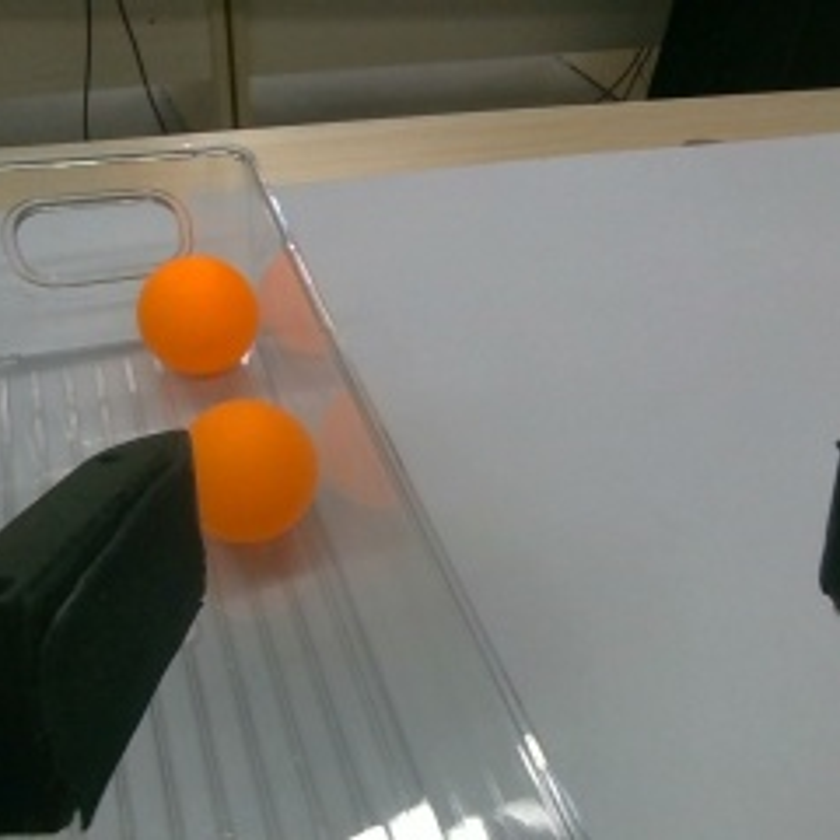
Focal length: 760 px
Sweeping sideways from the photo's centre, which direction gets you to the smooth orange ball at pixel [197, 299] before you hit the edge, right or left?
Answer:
left
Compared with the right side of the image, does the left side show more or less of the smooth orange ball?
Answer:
more
